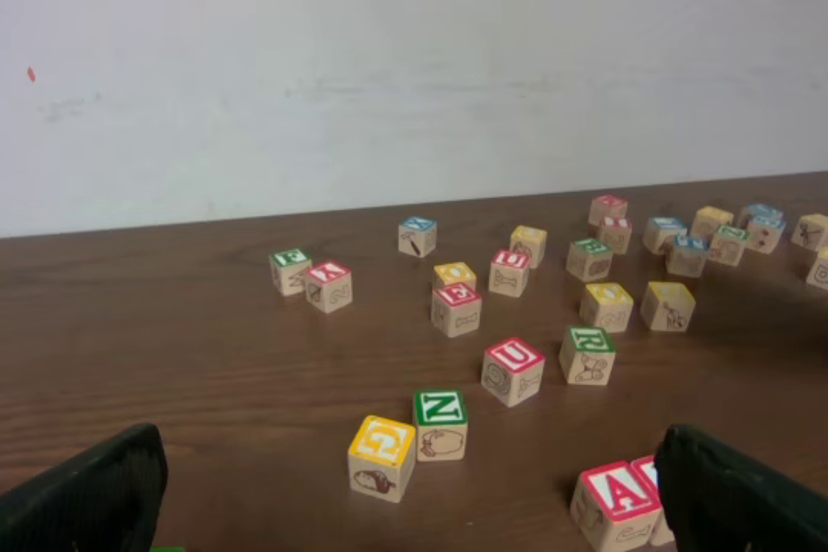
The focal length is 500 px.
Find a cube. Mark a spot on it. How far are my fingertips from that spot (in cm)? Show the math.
Where the fingertips would meet: pixel (401, 452), depth ~ 9.5 cm
Cube: pixel (381, 450), depth ~ 26.7 cm
Forward = object depth - fingertip depth = 26.7 - 9.5 = 17.2 cm
Right of the fingertips ~ -1.2 cm
Down from the fingertips ~ 6.0 cm
Total distance = sqrt(forward**2 + right**2 + down**2) = sqrt(17.2**2 + (-1.2)**2 + 6.0**2) = 18.3 cm
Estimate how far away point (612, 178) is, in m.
0.700
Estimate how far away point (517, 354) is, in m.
0.336
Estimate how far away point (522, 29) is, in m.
0.569
